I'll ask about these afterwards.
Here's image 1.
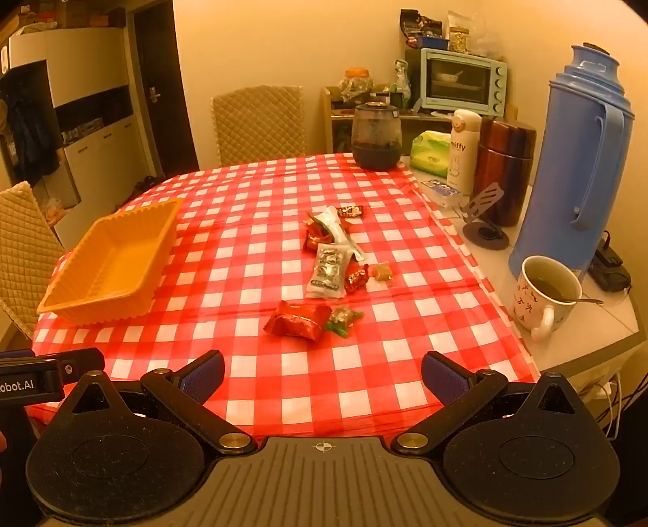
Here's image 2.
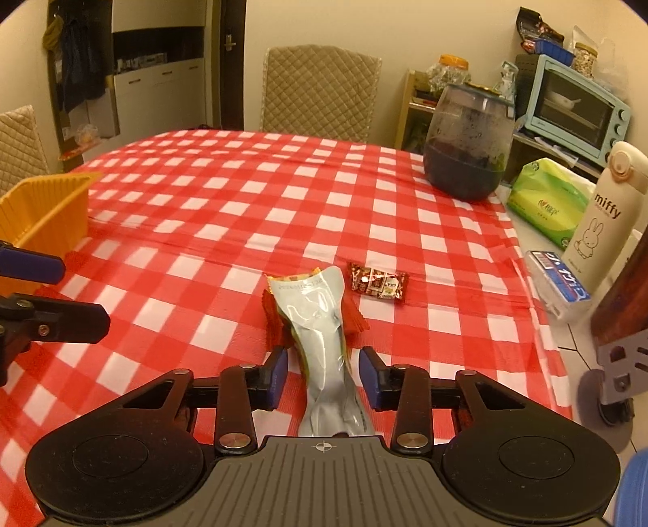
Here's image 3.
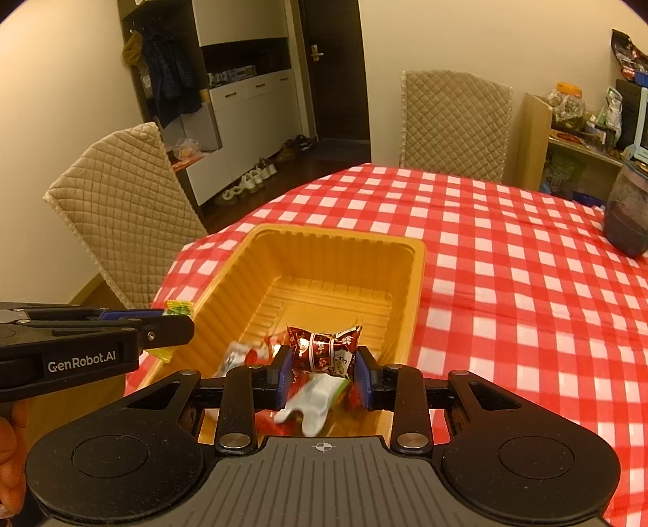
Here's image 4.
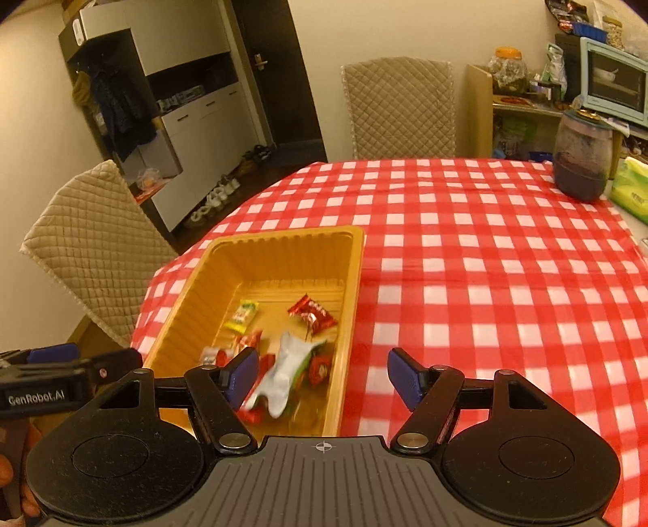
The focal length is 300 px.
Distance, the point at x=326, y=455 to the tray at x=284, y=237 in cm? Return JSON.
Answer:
{"estimate_cm": 34.4}
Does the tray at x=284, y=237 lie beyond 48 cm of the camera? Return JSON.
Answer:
{"estimate": false}
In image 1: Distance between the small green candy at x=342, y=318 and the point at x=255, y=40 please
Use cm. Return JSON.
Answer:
{"estimate_cm": 154.9}
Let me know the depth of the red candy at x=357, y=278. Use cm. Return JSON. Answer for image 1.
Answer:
{"estimate_cm": 39.0}
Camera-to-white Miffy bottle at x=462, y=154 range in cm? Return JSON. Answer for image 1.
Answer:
{"estimate_cm": 55.1}
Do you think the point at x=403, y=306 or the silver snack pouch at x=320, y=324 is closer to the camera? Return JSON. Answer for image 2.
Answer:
{"estimate": "silver snack pouch at x=320, y=324"}
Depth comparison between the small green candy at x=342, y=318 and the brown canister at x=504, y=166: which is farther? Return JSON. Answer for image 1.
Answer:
{"estimate": "brown canister"}
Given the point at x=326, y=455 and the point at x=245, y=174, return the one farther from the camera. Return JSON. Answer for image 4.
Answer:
{"estimate": "point at x=245, y=174"}
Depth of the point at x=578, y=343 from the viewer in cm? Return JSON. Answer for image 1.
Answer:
{"estimate_cm": 29.0}
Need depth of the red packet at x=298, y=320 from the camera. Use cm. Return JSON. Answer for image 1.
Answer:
{"estimate_cm": 32.4}
